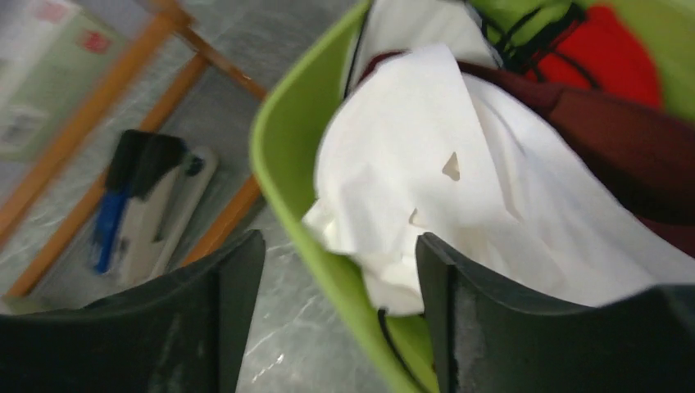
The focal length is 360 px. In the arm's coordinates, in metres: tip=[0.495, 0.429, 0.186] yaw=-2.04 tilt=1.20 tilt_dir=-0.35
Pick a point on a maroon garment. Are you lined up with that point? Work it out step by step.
Maroon garment: at (633, 143)
Where the gripper would land, going straight down: (393, 267)
Offset right in the image ≈ 0.129 m
Offset up in the image ≈ 0.044 m
Image right, in the arm's axes = (cos(yaw), sin(yaw)) = (cos(-2.04), sin(-2.04)) = (-0.452, -0.892)
Image up, in the arm's axes = (-sin(yaw), cos(yaw)) = (0.892, -0.452)
Move = offset right × image right + offset up × image up = 0.129 × (-0.452, -0.892) + 0.044 × (0.892, -0.452) = (-0.019, -0.135) m
Goal = tip + move = (0.495, 0.429) + (-0.019, -0.135) = (0.476, 0.294) m
Length of the move = √((-0.019)² + (-0.135)²) = 0.136 m
Lined up (within 0.02 m)? 0.136 ≥ 0.02, so no
